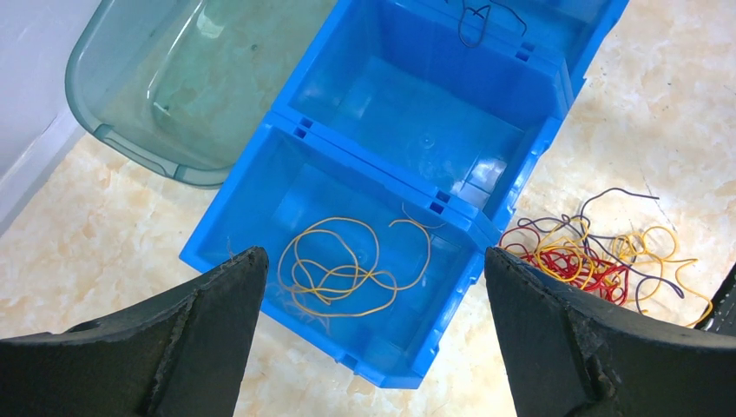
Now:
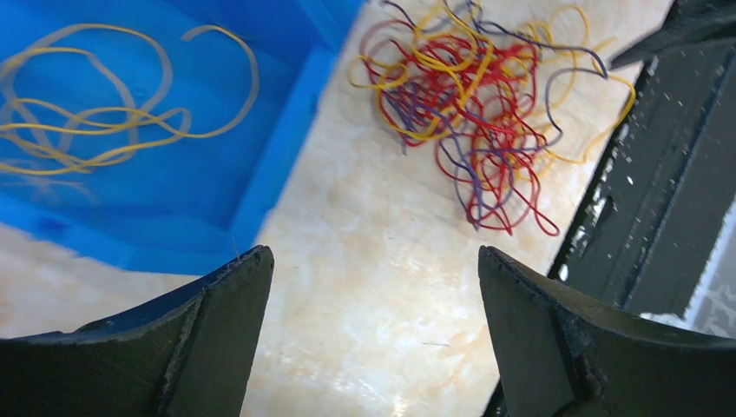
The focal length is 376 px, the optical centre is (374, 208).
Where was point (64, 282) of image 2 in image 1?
[301, 365]
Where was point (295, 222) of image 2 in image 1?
[443, 352]
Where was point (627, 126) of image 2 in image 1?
[712, 320]
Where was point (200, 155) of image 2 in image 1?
[391, 300]
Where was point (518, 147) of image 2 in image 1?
hidden
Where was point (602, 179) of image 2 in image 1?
hidden
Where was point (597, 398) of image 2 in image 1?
on the gripper
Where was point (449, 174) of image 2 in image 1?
hidden
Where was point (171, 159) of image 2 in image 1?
[373, 300]
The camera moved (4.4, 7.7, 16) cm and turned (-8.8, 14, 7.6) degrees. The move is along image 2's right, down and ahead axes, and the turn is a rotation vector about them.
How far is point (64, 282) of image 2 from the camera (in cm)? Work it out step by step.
Same point in image 1: (301, 365)
Lens distortion: small
Without the rotation = (301, 365) rotated by (8.8, -14, -7.6) degrees = (225, 324)
Parallax in x = 225 - 64 = 161 px
Pixels from centre = 225 - 374 = -149 px
Depth = (focal length * move right - pixels from centre * move ahead) / parallax = (376 * 4.4 - (-149) * 16) / 161 = (1654.4 - (-2384)) / 161 = 4038.4 / 161 = 25.1 cm
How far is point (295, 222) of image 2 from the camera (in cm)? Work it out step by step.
Same point in image 1: (443, 352)
Lens distortion: small
Without the rotation = (443, 352) rotated by (8.8, -14, -7.6) degrees = (363, 283)
Parallax in x = 363 - 295 = 68 px
Pixels from centre = 363 - 374 = -11 px
Depth = (focal length * move right - pixels from centre * move ahead) / parallax = (376 * 4.4 - (-11) * 16) / 68 = (1654.4 - (-176)) / 68 = 1830.4 / 68 = 26.9 cm
